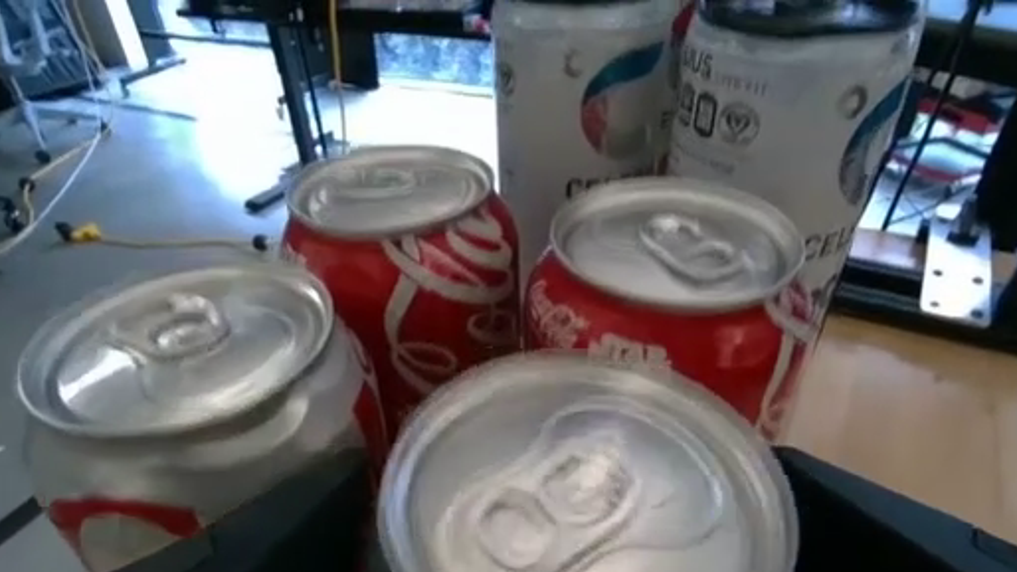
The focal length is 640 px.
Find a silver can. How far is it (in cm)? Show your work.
Pixel: (582, 493)
Opposite edges: (376, 532), (798, 532)
Apparent span = 798 - 376 = 422 px
Physical span: about 5.3 cm
Depth = focal length * physical span / apparent span = 640 * 5.3 / 422 = 8.0 cm
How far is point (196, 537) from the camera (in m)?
0.072
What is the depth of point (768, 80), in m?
0.151
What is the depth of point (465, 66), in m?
3.524
